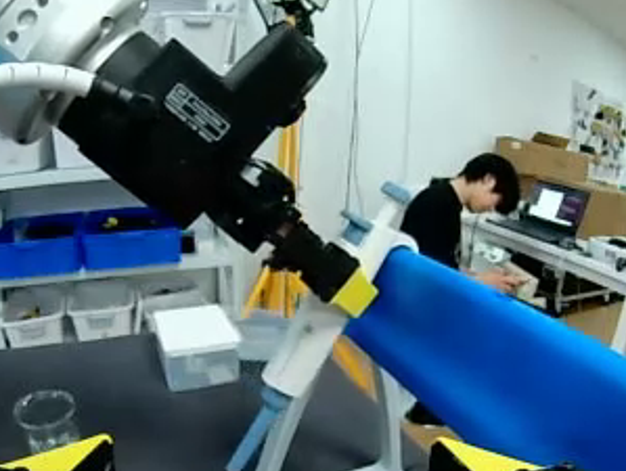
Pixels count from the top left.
Measured from the camera, the spot at (250, 24) is 7 feet away.
The real-world distance between the spot at (250, 24) and the spot at (321, 155) is approximately 3 feet.
Checking the spot at (321, 155) against the spot at (72, 271), the farther from the camera turns out to be the spot at (321, 155).
When the spot at (526, 170) and the spot at (608, 245) are compared by distance to the camera, the closer is the spot at (608, 245).
From the lens, the spot at (426, 59) is about 9 feet away.
